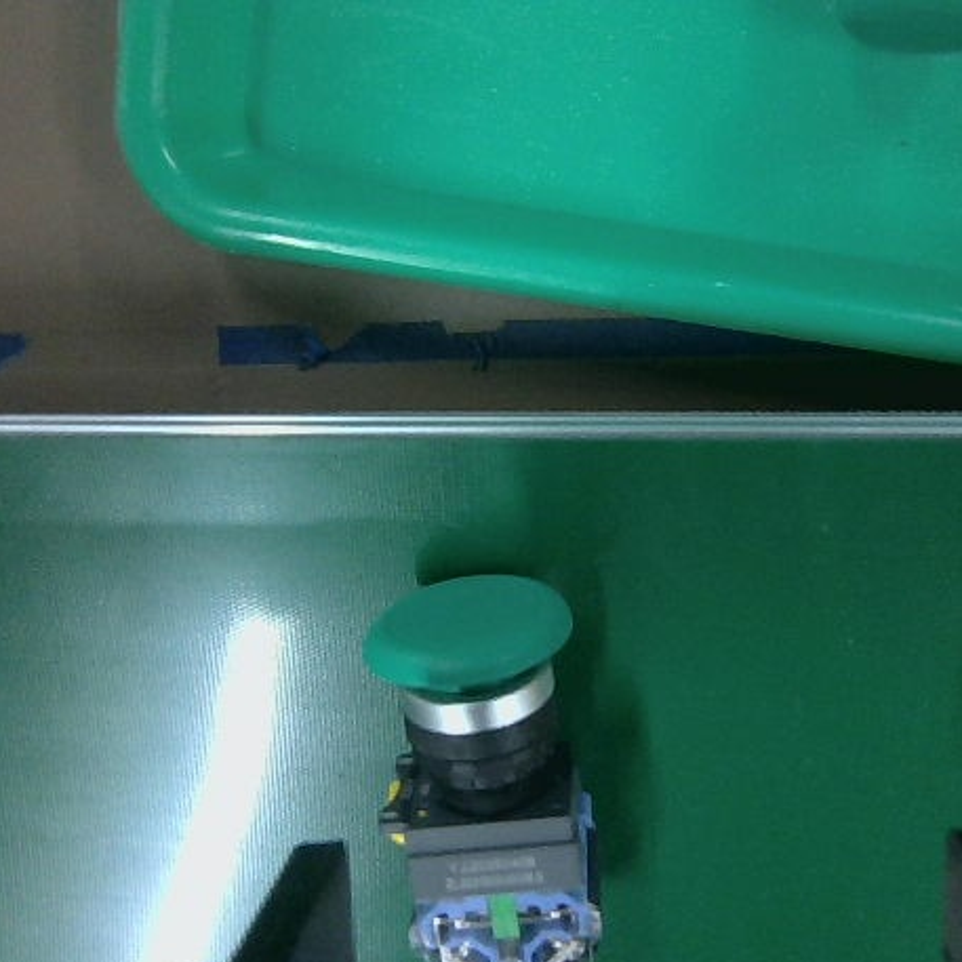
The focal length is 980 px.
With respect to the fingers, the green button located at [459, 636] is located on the left.
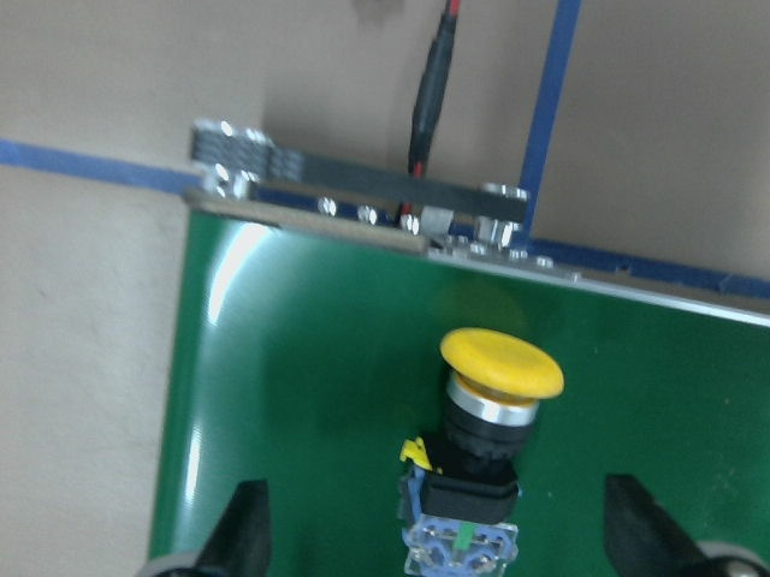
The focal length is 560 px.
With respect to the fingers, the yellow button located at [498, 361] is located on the right.
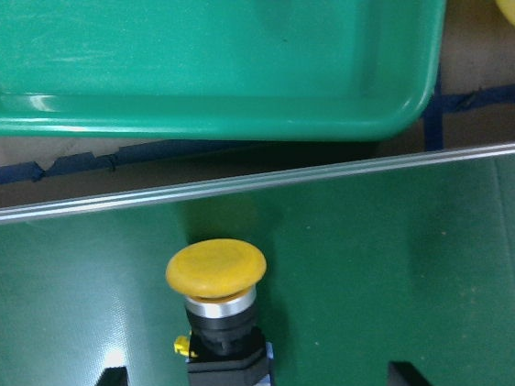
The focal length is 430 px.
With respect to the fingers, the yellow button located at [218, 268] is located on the left.
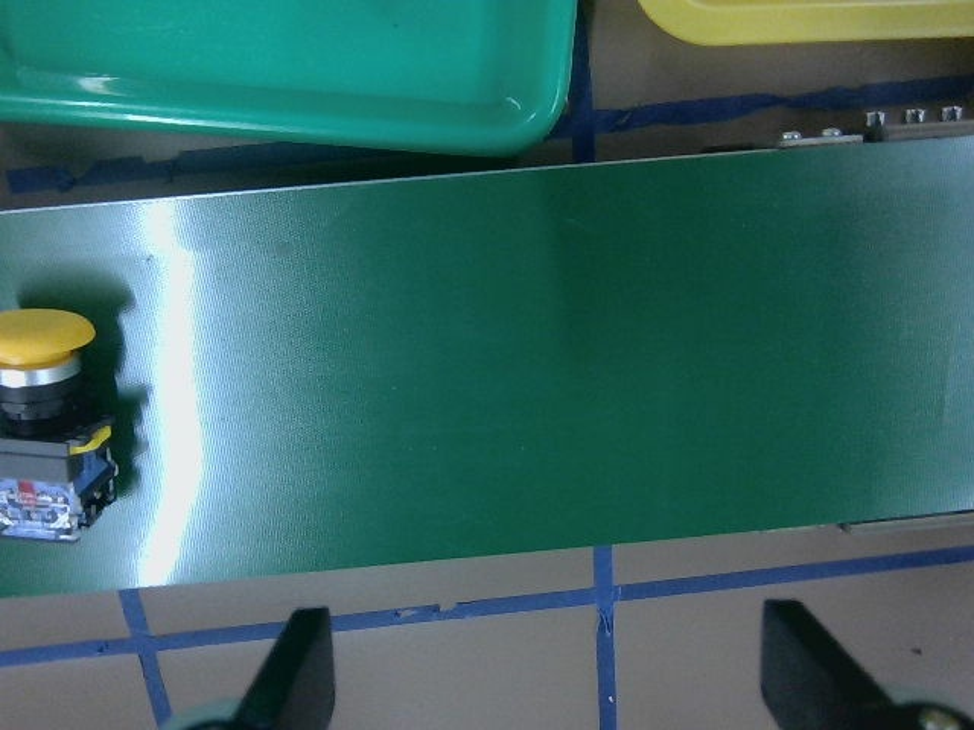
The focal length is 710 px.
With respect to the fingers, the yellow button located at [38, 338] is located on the left.
